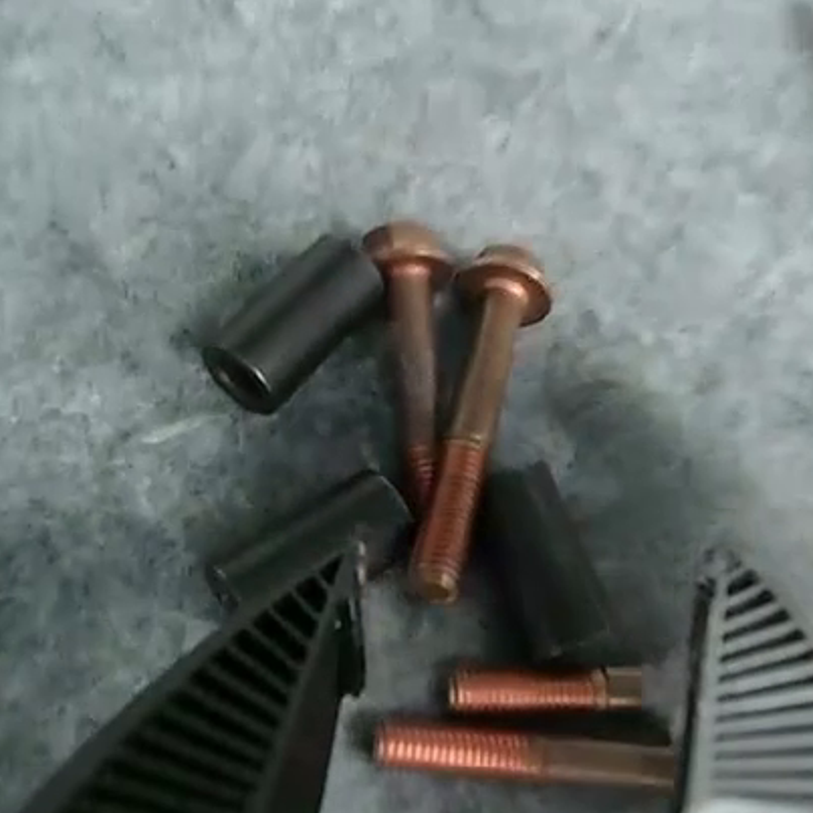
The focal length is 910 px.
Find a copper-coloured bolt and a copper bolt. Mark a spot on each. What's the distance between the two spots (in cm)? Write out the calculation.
Copper-coloured bolt: at (507, 281), depth ≈ 17.8 cm
Copper bolt: at (477, 690), depth ≈ 15.5 cm
Offset across the image ≈ 7.4 cm
Depth offset = 17.8 - 15.5 = 2.3 cm
Straight-line distance = sqrt(offset across the image^2 + depth offset^2) = sqrt(7.4^2 + 2.3^2) = 7.7 cm
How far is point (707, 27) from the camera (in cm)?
24.2
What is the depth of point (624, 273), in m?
0.204
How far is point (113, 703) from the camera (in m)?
0.145
